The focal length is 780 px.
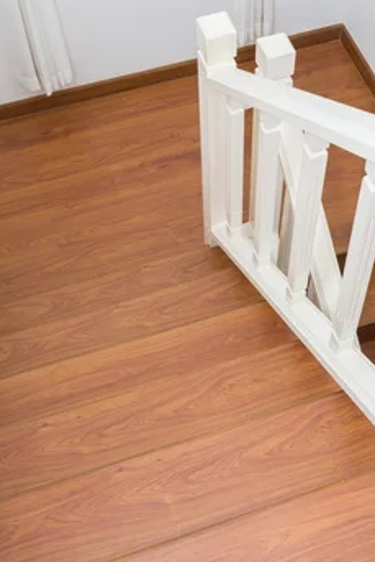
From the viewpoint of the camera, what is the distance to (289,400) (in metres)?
2.05

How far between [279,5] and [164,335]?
177 cm

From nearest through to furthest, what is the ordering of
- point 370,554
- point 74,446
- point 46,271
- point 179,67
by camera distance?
point 370,554 → point 74,446 → point 46,271 → point 179,67

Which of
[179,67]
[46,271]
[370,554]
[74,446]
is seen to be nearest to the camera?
[370,554]

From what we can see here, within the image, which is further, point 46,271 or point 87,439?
point 46,271

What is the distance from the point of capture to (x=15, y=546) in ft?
5.92

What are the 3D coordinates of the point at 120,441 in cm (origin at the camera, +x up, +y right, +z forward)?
(-42, -17, 204)

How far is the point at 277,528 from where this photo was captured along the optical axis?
1661 millimetres

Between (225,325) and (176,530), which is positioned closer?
(176,530)

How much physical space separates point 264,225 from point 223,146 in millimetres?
253

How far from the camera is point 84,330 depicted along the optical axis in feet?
8.39

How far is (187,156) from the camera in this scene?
325 cm

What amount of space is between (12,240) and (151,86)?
39.0 inches

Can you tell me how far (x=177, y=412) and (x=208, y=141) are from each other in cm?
75

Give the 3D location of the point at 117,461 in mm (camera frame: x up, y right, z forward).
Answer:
(-447, -175, 1958)

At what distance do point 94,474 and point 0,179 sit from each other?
169cm

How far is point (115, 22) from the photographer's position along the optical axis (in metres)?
3.20

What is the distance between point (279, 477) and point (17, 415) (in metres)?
0.82

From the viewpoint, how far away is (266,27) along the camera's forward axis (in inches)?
130

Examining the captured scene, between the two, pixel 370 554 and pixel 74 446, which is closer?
pixel 370 554

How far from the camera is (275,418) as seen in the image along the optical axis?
1.90 meters

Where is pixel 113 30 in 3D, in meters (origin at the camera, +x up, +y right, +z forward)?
(1.05, -0.31, 3.23)

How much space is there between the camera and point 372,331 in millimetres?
2840
